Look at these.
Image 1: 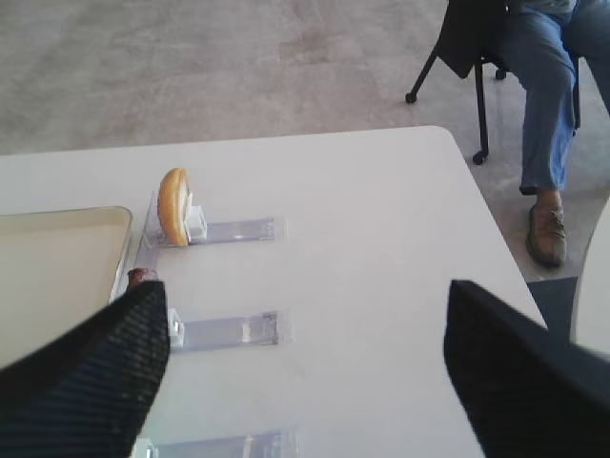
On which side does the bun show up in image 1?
left
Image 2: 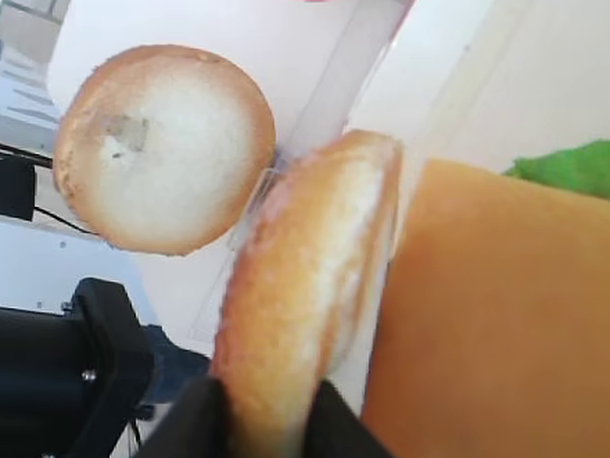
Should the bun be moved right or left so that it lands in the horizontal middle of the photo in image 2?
right
